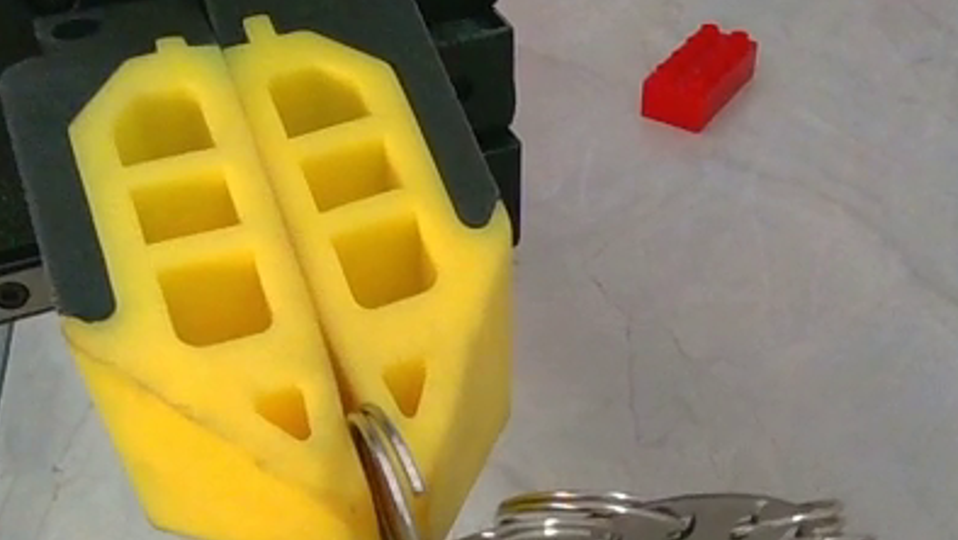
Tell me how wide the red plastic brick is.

3.4 centimetres

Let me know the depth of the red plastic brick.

45.6 centimetres

